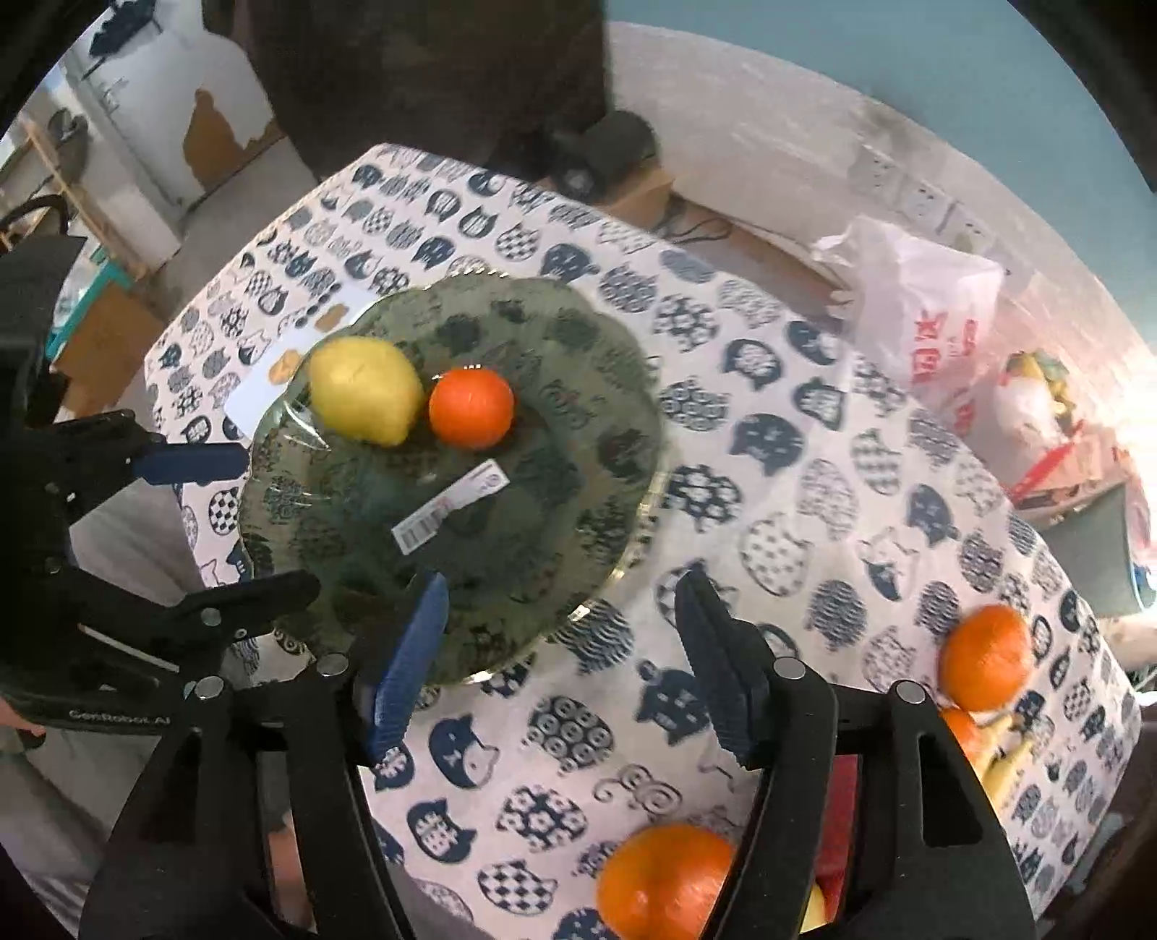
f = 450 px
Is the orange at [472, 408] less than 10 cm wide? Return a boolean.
True
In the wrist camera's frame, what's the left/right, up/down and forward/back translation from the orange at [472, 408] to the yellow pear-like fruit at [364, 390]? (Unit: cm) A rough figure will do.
7 cm to the left / 1 cm up / 0 cm forward
